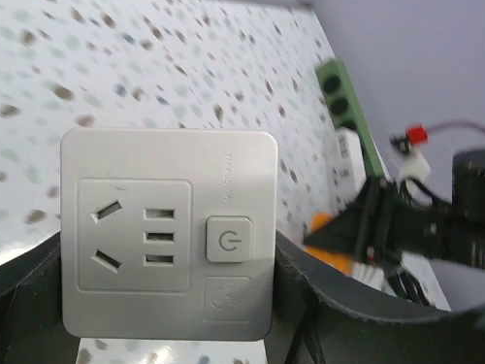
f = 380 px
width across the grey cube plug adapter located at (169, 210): 0.058m
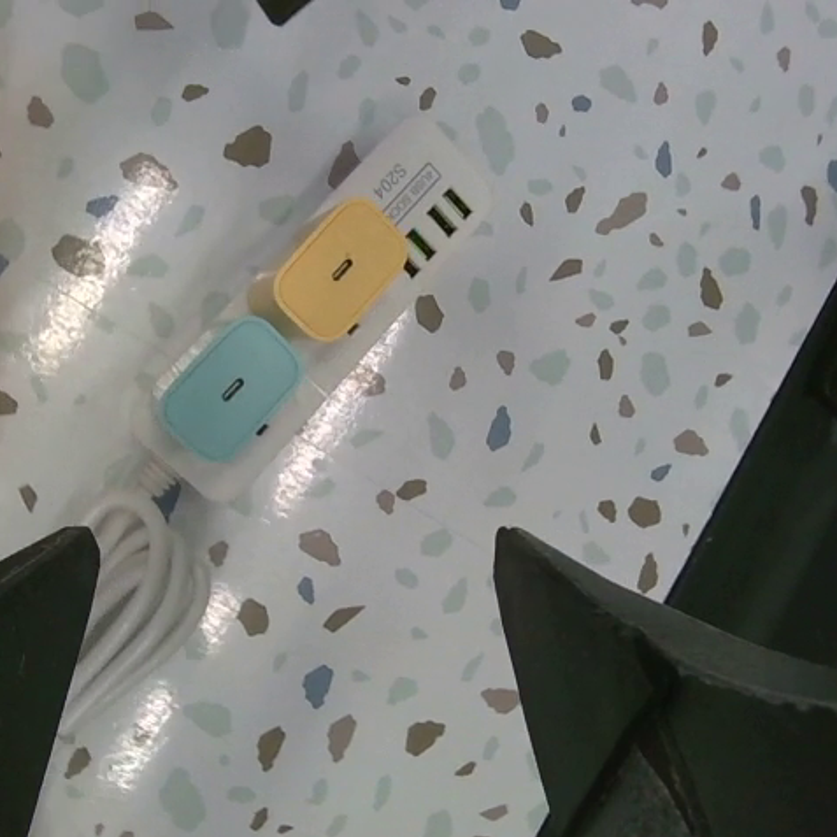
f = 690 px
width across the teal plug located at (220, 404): 0.027m
